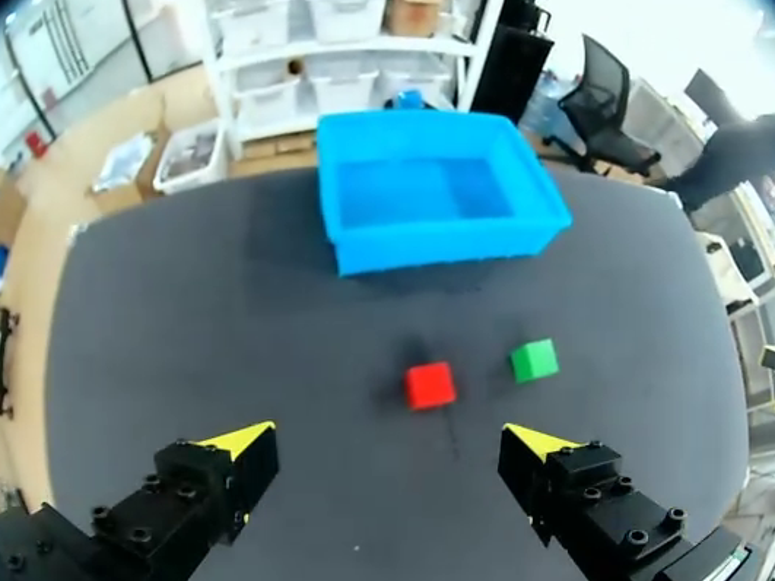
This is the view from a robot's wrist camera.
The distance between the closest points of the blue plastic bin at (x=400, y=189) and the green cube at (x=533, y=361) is 3.6 inches.
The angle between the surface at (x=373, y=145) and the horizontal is 85°.
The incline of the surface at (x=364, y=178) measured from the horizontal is 3°.
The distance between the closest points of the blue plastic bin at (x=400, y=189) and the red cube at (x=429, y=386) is 3.7 inches.
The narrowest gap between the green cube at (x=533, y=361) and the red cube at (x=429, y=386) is 2.7 inches.
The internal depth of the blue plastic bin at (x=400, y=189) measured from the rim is 2.7 inches.
